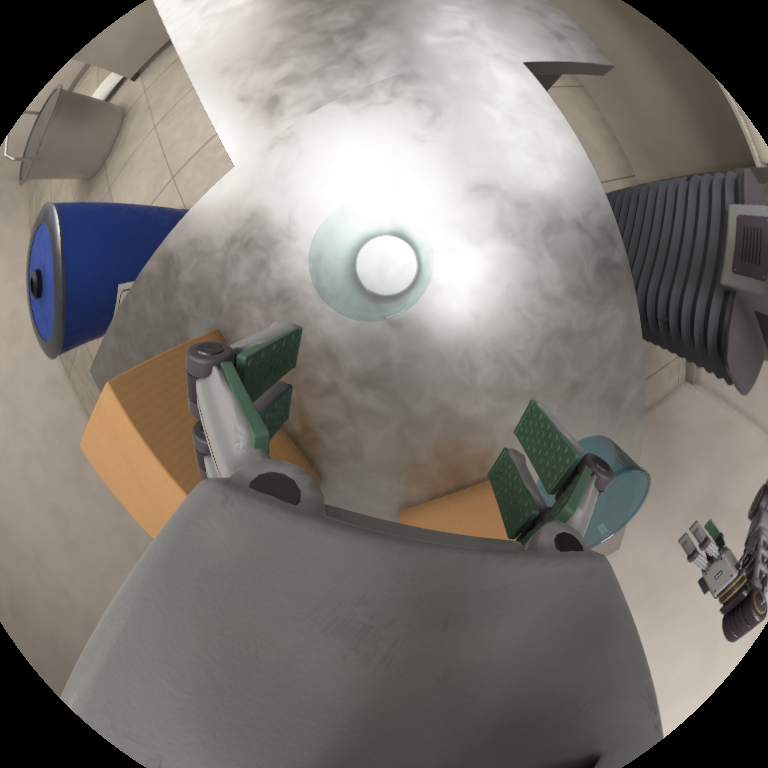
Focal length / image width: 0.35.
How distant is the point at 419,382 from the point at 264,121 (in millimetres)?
467

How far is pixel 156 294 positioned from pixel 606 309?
2.485 ft

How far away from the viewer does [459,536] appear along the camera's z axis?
0.140 feet

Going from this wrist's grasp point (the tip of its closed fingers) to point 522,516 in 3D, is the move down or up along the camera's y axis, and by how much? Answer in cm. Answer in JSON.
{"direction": "down", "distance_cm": 4.4}

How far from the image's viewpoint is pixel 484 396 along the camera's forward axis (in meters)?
0.384

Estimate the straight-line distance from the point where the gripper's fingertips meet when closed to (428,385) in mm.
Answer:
261

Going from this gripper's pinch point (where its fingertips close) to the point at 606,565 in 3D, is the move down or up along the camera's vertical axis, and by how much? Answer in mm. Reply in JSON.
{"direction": "down", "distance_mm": 23}

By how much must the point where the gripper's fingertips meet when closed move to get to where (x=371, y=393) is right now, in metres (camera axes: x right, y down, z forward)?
(-0.029, 0.001, 0.268)

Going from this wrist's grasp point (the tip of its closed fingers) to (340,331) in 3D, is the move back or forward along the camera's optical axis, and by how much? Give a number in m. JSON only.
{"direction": "forward", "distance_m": 0.234}

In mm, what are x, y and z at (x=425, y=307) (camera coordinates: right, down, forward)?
(54, -99, 341)

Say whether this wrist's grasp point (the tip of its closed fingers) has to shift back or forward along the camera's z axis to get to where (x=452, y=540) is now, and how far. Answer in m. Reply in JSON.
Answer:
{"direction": "back", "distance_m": 0.087}

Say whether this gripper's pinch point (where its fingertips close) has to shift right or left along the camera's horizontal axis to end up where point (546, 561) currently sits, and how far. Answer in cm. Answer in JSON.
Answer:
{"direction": "right", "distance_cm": 1.6}

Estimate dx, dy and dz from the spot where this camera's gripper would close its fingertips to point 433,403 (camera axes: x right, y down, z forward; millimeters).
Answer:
(62, 16, 267)

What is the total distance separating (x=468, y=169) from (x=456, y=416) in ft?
1.155

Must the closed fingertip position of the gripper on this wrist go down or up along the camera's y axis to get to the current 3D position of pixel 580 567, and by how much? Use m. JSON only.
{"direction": "down", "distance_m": 0.021}

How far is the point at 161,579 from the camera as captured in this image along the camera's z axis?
0.017 m

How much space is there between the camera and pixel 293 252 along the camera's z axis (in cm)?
32.2

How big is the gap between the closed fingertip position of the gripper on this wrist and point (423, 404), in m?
0.273

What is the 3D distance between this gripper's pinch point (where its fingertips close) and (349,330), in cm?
25.4

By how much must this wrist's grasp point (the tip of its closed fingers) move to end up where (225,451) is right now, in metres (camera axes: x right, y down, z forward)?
(-0.042, 0.001, -0.081)
